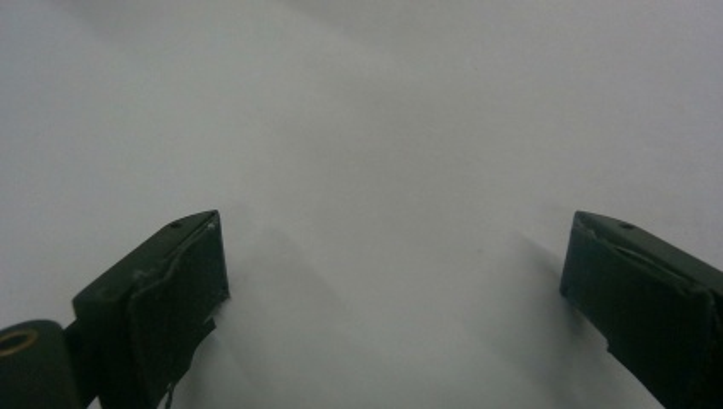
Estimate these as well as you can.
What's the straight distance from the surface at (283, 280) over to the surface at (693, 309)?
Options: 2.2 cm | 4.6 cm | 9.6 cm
9.6 cm
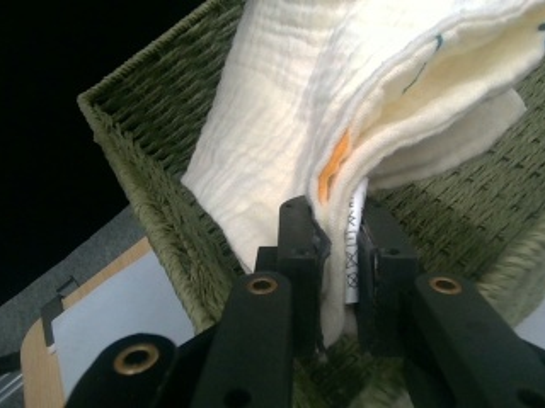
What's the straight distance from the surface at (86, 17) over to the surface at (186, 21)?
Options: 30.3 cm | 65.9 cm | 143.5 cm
65.9 cm
